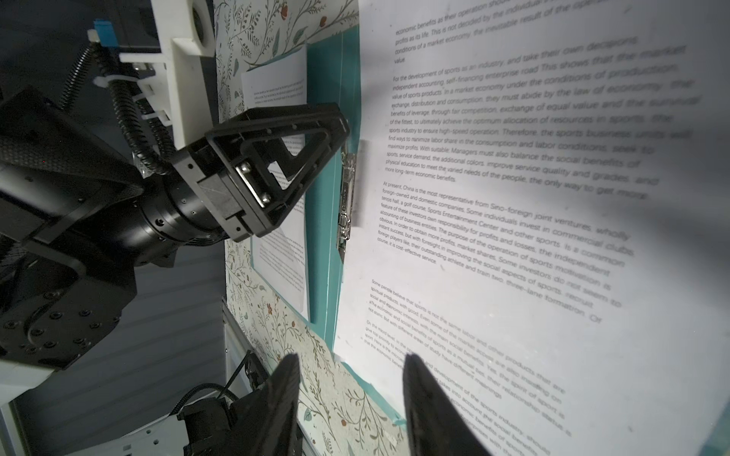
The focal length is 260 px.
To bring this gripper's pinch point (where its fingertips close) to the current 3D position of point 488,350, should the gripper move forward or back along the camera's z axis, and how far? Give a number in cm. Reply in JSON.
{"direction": "forward", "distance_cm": 6.6}

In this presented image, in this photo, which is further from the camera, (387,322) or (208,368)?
(208,368)

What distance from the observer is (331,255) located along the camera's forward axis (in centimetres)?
28.0

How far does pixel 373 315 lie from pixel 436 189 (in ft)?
0.402

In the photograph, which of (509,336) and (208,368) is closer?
(509,336)

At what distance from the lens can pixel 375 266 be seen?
0.742 feet

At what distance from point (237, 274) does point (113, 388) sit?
379mm

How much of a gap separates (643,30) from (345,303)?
0.827 feet

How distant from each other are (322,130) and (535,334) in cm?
16.3

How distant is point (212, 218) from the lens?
0.619 ft

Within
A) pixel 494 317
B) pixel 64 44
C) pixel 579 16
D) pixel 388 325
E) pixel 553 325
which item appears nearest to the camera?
pixel 579 16

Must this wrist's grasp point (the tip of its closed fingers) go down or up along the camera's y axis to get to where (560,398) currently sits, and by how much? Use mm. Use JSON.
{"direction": "down", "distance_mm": 36}

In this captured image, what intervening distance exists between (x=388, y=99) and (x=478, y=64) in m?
0.067

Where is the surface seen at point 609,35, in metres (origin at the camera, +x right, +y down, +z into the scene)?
(0.108, -0.073, 0.107)

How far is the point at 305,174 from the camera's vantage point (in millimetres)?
169

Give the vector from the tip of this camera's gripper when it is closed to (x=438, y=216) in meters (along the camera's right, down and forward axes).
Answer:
(0.061, -0.054, 0.081)

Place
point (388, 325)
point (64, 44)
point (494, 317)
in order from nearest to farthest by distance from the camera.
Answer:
point (494, 317) → point (388, 325) → point (64, 44)

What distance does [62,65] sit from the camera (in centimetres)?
41.0

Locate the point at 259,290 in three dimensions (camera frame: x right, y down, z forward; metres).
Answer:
(-0.167, 0.115, 0.462)

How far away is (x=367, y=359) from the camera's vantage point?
0.247m

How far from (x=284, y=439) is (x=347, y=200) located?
18.2cm

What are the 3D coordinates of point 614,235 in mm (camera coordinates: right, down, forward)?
(116, 5, 113)

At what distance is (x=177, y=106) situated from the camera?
0.154 metres

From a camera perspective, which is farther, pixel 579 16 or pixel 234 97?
pixel 234 97

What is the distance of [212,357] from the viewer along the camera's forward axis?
712mm

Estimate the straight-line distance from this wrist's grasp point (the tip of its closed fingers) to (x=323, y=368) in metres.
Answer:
0.260

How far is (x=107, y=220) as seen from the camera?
0.186 meters
